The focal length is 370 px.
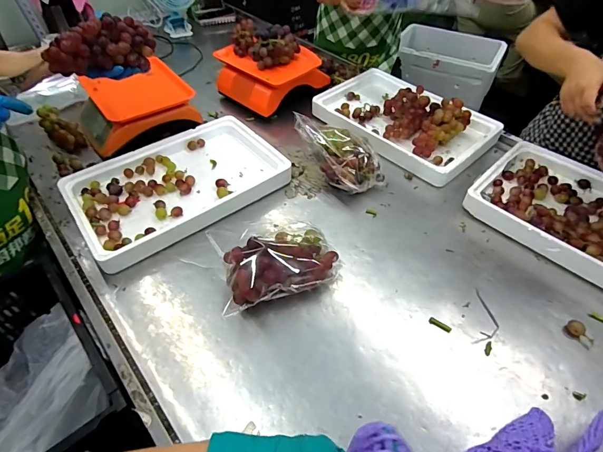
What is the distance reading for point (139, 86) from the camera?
3.453 ft

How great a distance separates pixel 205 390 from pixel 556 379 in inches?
23.11

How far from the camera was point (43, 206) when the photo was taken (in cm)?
90.1

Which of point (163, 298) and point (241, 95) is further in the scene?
point (241, 95)

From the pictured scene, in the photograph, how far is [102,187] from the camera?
0.919 metres

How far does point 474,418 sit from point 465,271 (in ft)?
0.973

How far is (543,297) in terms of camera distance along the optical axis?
73.4 centimetres

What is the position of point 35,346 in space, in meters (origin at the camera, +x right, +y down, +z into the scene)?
(-0.557, 0.252, 0.773)

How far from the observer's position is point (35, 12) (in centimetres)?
150.3

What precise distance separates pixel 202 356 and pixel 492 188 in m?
0.779

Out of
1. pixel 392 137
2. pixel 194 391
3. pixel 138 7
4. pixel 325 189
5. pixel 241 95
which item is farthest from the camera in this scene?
pixel 138 7

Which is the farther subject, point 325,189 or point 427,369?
point 325,189

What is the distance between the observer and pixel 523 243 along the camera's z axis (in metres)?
0.809

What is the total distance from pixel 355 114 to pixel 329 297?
665 millimetres

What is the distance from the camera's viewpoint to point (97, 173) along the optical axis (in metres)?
0.936

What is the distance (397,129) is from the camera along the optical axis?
3.493 feet

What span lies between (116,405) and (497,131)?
114.2 cm

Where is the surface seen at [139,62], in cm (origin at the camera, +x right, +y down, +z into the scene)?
(-34.6, -34.8, 78.9)

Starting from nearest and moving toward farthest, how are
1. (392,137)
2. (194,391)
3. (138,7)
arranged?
1. (194,391)
2. (392,137)
3. (138,7)

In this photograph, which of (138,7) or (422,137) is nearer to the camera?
(422,137)

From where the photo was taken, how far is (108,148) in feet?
3.277

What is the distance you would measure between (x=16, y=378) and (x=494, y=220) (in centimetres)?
113.8

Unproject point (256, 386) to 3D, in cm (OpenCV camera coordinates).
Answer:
(-7.4, 26.6, 61.0)
